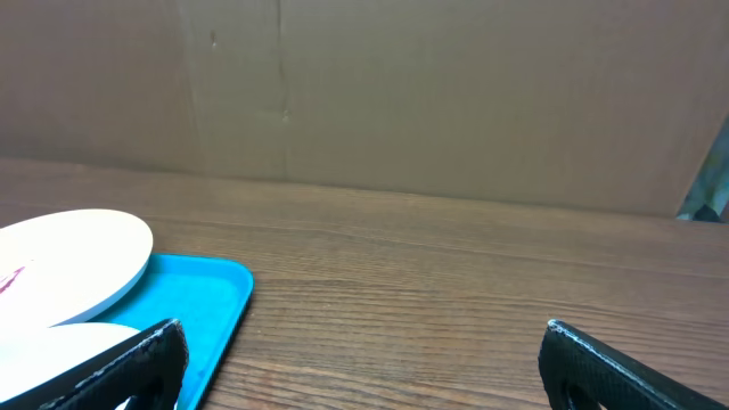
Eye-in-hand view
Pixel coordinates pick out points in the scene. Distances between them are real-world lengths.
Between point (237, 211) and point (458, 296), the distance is 33.3 cm.
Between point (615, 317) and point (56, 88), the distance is 86.2 cm.
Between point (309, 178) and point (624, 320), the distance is 47.5 cm.
